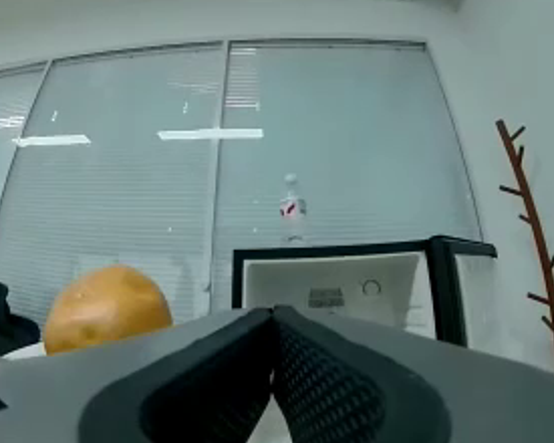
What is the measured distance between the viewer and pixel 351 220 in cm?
113.5

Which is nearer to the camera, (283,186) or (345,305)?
(345,305)

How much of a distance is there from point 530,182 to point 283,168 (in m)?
1.050

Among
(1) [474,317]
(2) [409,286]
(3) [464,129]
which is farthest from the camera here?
(3) [464,129]

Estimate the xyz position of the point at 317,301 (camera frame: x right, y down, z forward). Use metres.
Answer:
(0.104, 0.209, 0.795)

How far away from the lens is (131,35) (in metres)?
1.352

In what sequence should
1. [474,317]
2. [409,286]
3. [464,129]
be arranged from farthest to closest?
[464,129] > [409,286] > [474,317]

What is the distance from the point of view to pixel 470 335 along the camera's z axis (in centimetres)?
53.2

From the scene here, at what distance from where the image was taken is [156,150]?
1210mm

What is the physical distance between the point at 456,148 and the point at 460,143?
2.6 centimetres

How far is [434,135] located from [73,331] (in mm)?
1392

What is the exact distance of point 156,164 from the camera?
1197 mm

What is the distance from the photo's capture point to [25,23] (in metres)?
1.418

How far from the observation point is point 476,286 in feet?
1.978

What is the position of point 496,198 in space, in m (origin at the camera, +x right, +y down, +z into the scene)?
(0.924, -0.063, 1.120)

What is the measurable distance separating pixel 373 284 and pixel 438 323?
25.1 cm

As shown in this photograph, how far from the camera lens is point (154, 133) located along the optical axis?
1227mm

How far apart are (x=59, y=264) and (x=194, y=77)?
1.020m

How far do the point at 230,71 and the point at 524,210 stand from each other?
4.655 feet

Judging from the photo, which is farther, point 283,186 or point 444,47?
point 444,47

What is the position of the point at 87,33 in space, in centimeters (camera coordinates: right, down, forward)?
(-112.3, -104.5, 137.0)

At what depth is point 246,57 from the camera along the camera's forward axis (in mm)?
1311

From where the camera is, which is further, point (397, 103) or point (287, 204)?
point (397, 103)
